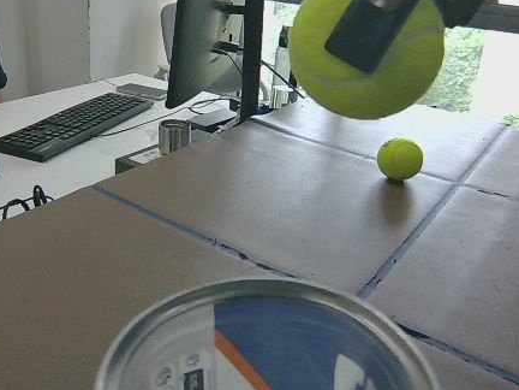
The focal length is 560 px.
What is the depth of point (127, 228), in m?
0.69
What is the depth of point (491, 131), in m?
1.13
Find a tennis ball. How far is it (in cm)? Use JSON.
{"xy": [400, 157], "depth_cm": 84.3}
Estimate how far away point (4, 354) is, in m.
0.48
